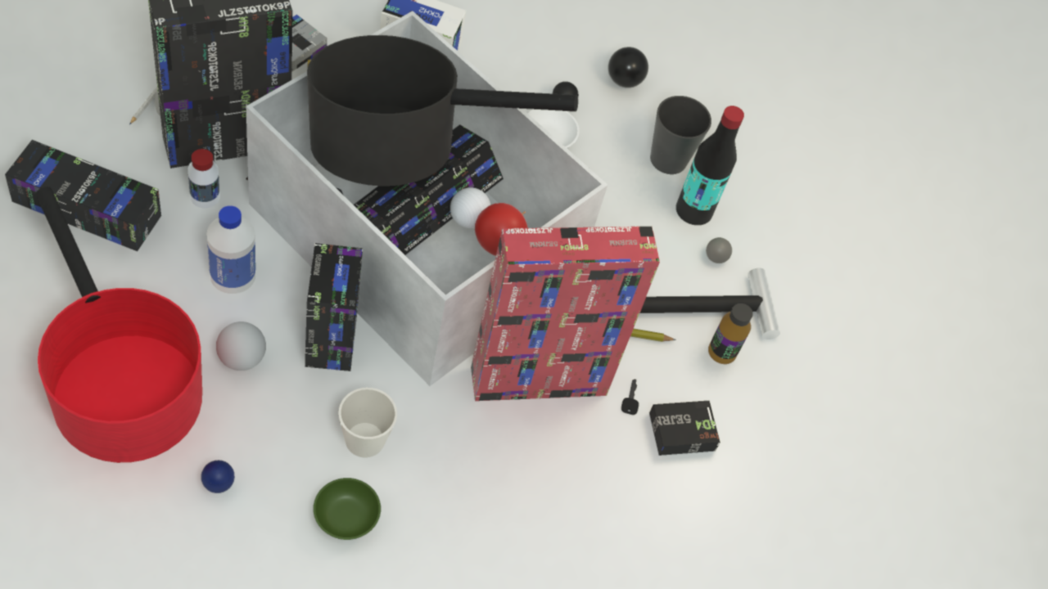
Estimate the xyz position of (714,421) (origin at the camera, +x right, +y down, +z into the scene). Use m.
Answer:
(0.265, 0.177, 1.954)

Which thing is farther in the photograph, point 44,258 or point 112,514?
point 44,258

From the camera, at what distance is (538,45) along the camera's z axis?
2.336 m

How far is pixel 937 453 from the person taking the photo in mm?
2011

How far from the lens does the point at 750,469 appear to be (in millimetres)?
1952

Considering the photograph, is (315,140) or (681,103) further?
(681,103)

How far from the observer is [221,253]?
1.904 metres

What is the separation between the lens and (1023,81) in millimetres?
2457

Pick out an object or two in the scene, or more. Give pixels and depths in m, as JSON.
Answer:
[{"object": "cup", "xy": [678, 132], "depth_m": 2.230}]

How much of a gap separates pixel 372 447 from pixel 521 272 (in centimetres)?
33.8

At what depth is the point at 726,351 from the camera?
201.2cm

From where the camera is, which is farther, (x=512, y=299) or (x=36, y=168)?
(x=36, y=168)

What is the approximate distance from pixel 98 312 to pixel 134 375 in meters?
0.099

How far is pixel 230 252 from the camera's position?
1902 mm

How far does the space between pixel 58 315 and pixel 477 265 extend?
59.8cm

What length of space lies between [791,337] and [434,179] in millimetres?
588

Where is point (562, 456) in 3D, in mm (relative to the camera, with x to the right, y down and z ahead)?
(53, 222, 1920)

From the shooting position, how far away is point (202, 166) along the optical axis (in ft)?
6.521
